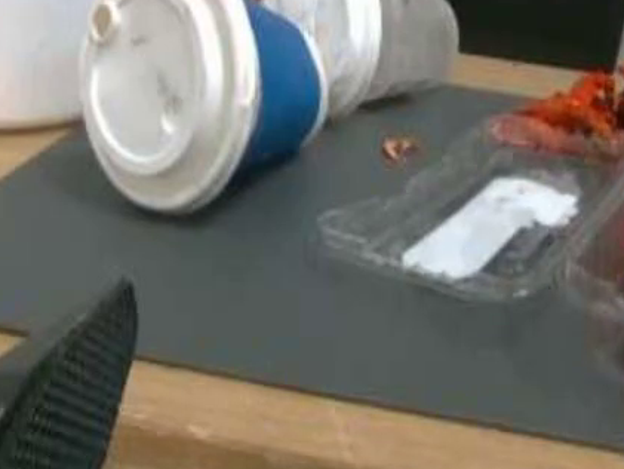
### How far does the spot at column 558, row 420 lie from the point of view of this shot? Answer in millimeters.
228 millimeters or so.

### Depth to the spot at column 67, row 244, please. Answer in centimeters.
30.2 centimeters, roughly.

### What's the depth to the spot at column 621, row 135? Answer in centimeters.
41.7 centimeters, roughly.

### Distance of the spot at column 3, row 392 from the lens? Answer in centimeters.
Its depth is about 8.6 centimeters.

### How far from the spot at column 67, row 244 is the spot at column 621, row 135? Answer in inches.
They're about 12.2 inches apart.

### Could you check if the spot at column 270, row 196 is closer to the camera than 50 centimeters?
Yes

